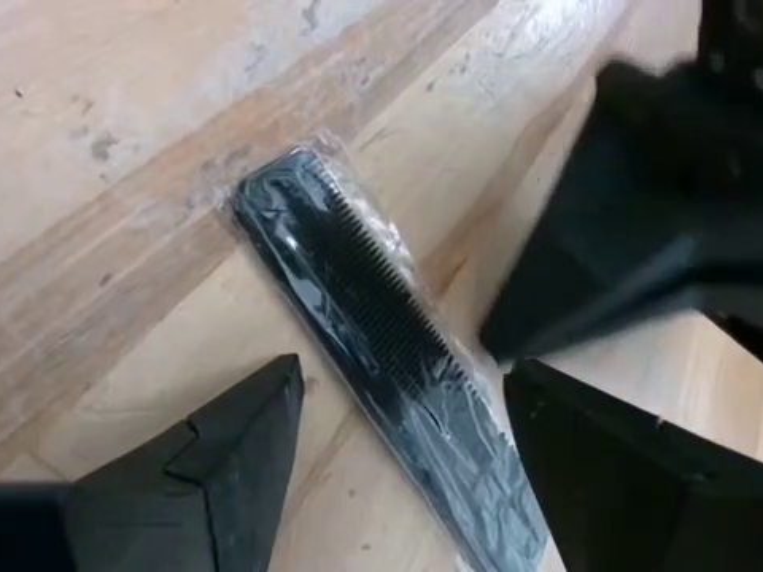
The horizontal and vertical correction to target the black comb-like strip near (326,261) is 0.015 m to the left and 0.022 m up.
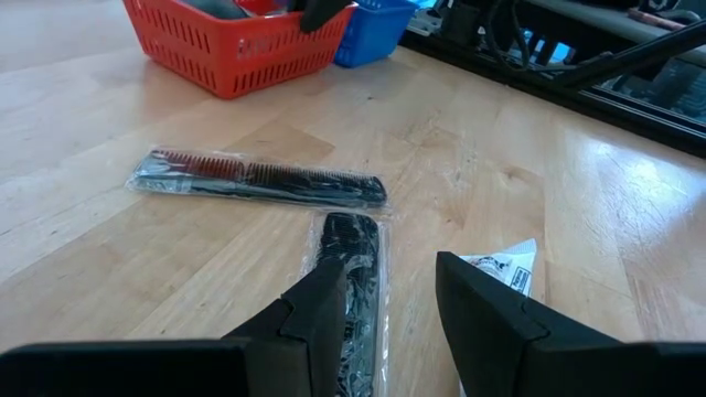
The horizontal and vertical correction to target the packaged comb near (236,175) is 0.073 m to the left and 0.004 m up.
